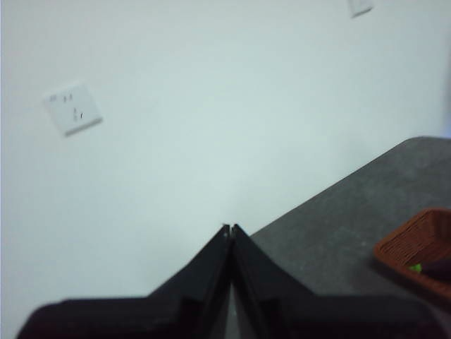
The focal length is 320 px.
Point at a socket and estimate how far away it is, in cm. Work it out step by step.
Position in the image: (71, 109)
Opposite edges: (51, 119), (94, 100)
Size in the image = sqrt((94 - 51)^2 + (119 - 100)^2) = 47 px
Physical size ≈ 9.7 cm
Depth = focal length * physical size / size in the image = 320 * 9.7 / 47 = 66.0 cm
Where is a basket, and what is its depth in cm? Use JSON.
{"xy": [416, 248], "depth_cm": 66.4}
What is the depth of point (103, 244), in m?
0.784
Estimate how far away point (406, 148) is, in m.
1.089
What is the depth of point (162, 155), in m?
0.802
